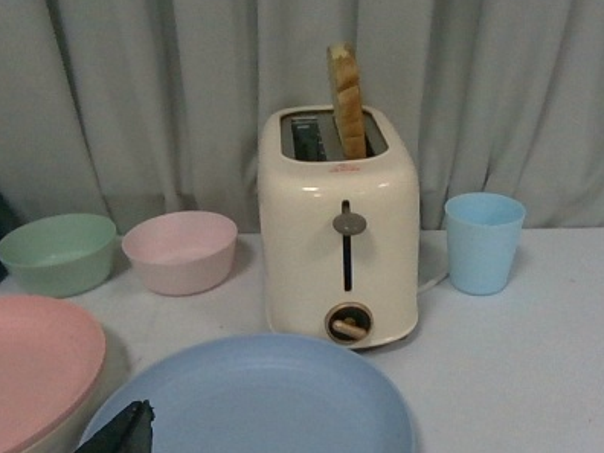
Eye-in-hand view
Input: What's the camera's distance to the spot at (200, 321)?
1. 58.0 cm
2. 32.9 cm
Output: 1. 58.0 cm
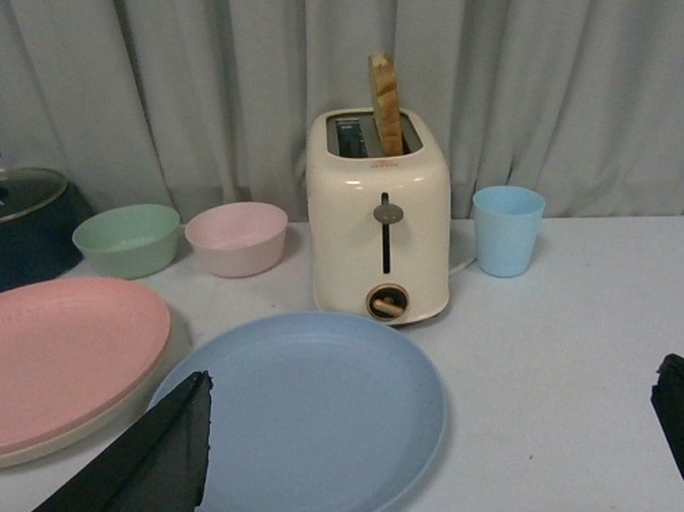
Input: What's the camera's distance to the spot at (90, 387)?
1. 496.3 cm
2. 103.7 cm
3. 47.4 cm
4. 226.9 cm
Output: 3. 47.4 cm
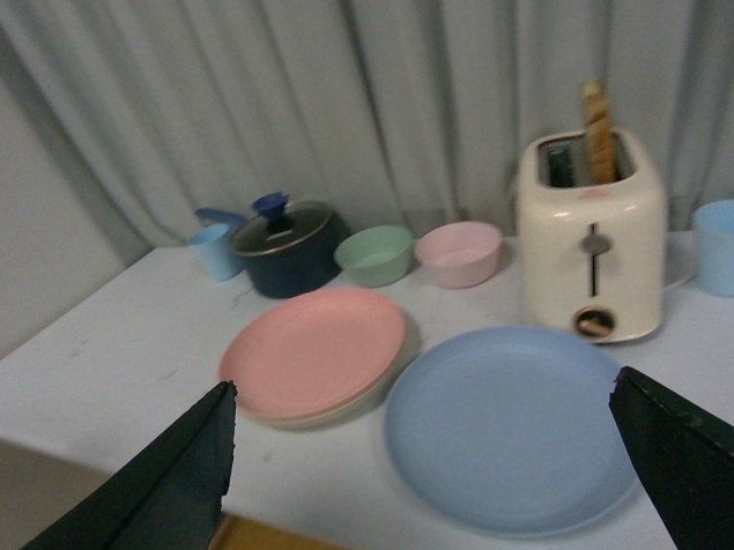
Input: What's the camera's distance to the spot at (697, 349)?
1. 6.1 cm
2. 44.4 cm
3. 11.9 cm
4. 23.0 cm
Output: 2. 44.4 cm
